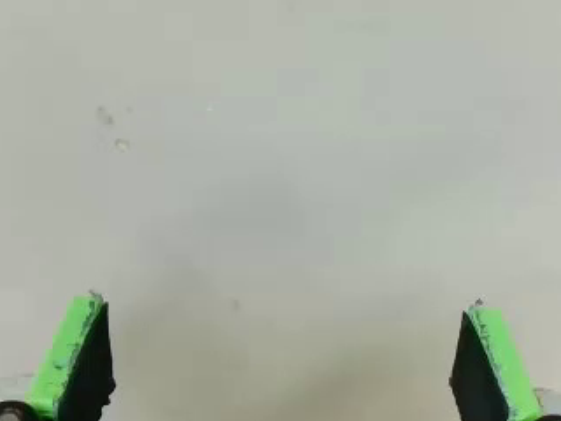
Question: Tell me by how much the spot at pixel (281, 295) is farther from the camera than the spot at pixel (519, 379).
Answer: 4.9 inches.

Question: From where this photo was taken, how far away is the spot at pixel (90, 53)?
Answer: 9.9 inches.

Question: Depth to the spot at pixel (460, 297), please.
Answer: 9.2 inches.

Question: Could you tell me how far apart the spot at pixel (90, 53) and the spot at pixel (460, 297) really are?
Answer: 7.0 inches.

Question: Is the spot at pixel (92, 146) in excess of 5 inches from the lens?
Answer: Yep.

